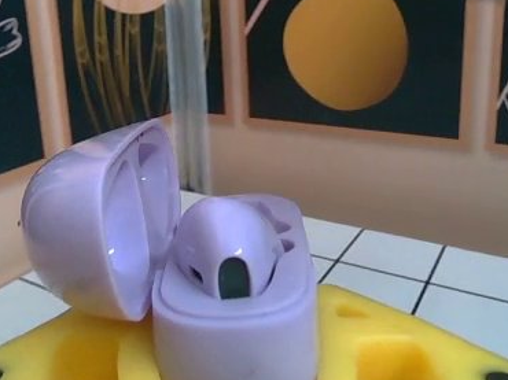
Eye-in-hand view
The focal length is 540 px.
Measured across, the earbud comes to 1.3 cm.
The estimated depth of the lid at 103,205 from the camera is 6.5 cm.
